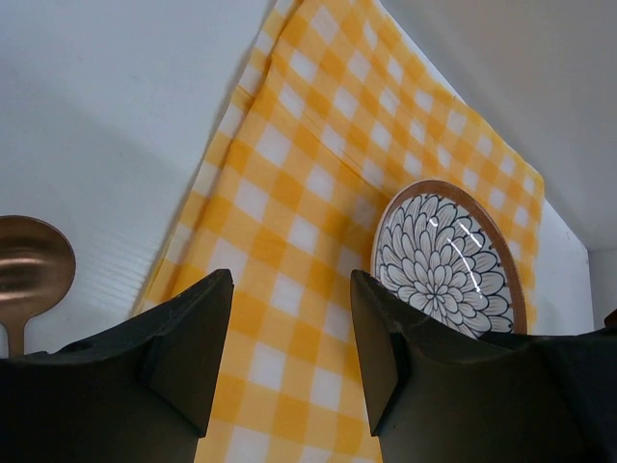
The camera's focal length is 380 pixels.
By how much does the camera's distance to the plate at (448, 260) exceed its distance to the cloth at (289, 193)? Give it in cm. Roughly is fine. about 10 cm
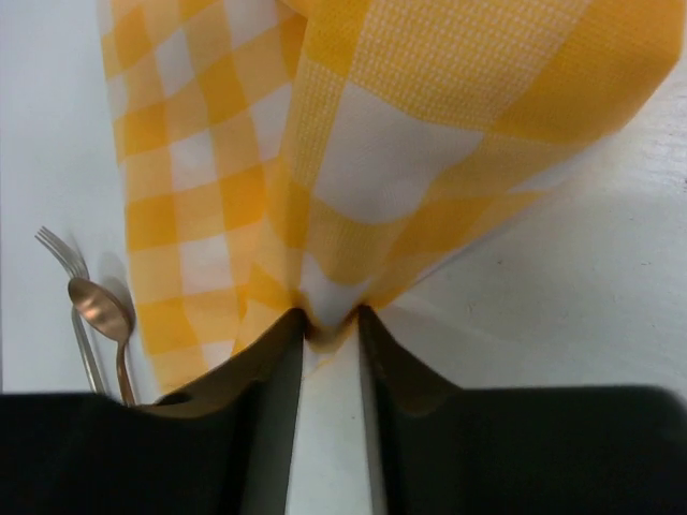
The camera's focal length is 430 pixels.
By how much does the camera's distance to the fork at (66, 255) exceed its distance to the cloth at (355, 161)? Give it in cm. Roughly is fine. about 22 cm
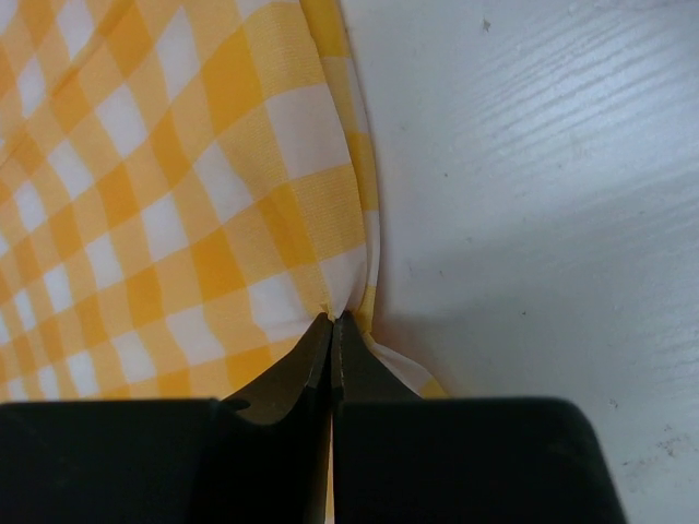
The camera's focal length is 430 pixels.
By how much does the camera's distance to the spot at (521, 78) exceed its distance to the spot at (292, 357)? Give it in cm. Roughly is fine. about 3 cm
